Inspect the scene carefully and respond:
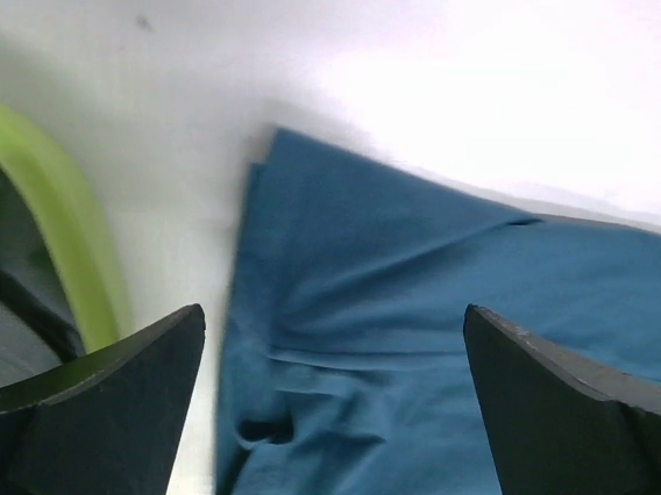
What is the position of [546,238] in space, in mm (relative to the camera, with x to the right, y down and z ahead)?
(107, -4, 225)

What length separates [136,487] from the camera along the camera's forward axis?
99 millimetres

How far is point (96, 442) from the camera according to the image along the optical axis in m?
0.084

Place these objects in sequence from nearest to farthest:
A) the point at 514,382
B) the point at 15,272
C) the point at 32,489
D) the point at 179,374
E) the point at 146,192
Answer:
1. the point at 32,489
2. the point at 514,382
3. the point at 179,374
4. the point at 15,272
5. the point at 146,192

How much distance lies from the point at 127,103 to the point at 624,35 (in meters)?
0.214

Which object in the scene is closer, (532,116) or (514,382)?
(514,382)

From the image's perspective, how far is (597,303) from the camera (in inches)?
9.37

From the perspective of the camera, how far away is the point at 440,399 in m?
0.248

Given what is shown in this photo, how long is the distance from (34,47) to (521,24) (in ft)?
0.640

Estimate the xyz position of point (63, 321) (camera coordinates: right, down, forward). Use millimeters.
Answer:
(-102, 28, 172)

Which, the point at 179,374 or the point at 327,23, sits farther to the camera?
the point at 327,23

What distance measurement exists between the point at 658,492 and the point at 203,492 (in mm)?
263

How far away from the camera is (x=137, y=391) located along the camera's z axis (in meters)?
0.101

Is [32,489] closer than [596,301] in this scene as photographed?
Yes

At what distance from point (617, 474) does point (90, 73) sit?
8.12 inches

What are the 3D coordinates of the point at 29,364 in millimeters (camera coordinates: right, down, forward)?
(-113, 44, 169)

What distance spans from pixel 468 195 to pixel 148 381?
16.3cm

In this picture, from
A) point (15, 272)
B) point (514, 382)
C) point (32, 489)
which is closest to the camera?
point (32, 489)

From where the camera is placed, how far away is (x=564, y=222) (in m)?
0.225

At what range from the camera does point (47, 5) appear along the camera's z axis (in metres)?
0.171

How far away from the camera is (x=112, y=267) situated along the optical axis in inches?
7.85

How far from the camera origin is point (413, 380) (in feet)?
0.784

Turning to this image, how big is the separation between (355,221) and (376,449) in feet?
0.442
